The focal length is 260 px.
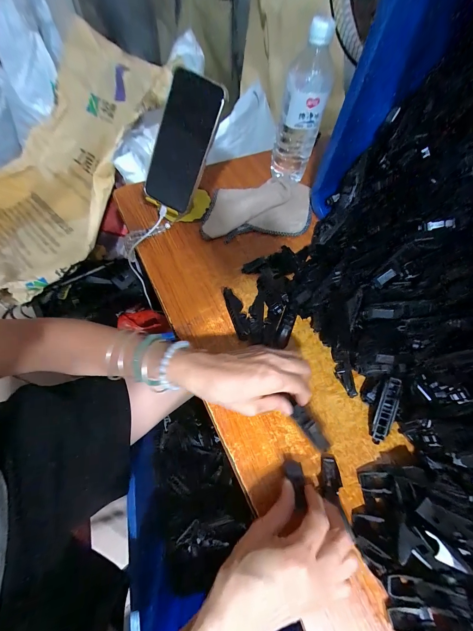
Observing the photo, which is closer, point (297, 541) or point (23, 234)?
point (297, 541)

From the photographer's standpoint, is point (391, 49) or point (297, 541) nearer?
point (297, 541)

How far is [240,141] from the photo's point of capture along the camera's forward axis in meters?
0.69

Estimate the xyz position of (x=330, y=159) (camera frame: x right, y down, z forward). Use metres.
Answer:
(0.142, -0.235, 0.392)

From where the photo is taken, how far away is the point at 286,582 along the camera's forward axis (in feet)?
0.63

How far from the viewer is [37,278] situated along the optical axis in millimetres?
612

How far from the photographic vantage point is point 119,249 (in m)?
0.72

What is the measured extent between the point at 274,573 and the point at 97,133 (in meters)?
1.02

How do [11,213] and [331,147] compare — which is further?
[11,213]

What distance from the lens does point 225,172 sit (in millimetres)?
515

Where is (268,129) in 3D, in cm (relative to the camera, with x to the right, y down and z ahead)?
(9.2, -53.4, 74.4)

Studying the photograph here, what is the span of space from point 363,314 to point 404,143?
291 millimetres

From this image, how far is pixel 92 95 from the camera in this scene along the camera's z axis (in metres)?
0.77

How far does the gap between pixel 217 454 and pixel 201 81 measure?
2.520ft

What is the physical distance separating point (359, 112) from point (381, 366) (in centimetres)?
33.3

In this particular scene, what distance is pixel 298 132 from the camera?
0.43 meters

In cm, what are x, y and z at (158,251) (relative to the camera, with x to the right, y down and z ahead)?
(-12.5, -10.3, 41.4)

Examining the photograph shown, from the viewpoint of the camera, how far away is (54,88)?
0.77 metres

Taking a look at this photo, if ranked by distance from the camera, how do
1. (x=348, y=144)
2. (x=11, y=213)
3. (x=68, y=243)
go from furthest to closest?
1. (x=11, y=213)
2. (x=68, y=243)
3. (x=348, y=144)

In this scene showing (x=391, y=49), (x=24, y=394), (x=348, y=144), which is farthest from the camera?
(x=24, y=394)

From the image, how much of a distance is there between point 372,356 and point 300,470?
15.7 centimetres

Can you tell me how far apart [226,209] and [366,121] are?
23.2 cm

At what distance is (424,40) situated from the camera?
0.33m
